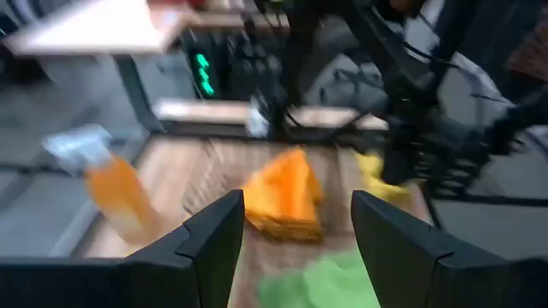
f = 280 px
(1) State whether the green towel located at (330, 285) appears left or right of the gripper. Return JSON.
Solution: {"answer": "right"}
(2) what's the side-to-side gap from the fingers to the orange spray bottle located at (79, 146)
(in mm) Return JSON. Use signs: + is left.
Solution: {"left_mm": 318}
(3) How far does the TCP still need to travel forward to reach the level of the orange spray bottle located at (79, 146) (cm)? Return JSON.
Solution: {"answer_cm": 30.9}
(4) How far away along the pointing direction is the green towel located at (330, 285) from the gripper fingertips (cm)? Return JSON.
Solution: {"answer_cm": 22.9}
